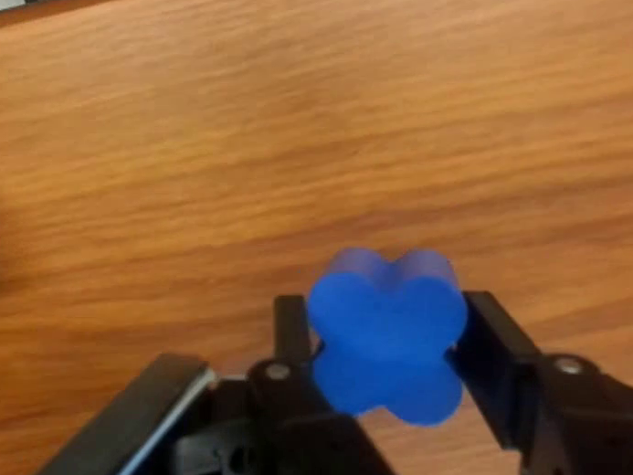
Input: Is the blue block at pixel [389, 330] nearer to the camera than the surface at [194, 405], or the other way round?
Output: The surface at [194, 405].
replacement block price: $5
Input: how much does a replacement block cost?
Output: $5
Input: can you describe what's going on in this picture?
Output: a black gripper is holding a blue lobed block between its two fingers. below it is a brown surface with wood grain, and most of that surface is bare.
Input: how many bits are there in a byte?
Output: eight
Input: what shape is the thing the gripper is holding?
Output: like a four-lobed clover
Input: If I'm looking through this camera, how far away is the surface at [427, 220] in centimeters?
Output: 25.5 cm.
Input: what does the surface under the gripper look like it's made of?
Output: wood, or something wood-look
